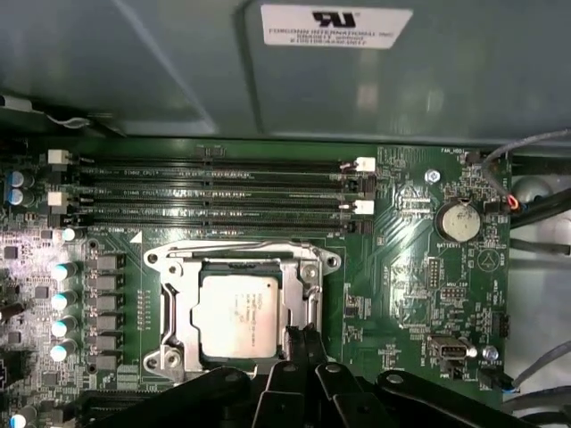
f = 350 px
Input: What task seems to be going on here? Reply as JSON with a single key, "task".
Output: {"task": "working on the processor socket of a computer motherboard with a gripper"}
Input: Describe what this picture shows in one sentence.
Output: A black gripper reaches toward the processor socket on a green computer motherboard inside a grey metal case, with memory slots, a round battery and some cables around it.
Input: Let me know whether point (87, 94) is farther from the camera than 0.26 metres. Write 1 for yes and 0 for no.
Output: 0
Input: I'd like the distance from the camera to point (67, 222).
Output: approximately 0.169 metres
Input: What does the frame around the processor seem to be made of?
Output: It seems to be made of shiny silver metal.
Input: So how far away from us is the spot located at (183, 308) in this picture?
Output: approximately 0.180 metres
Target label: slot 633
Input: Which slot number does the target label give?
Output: The target label gives slot 633.
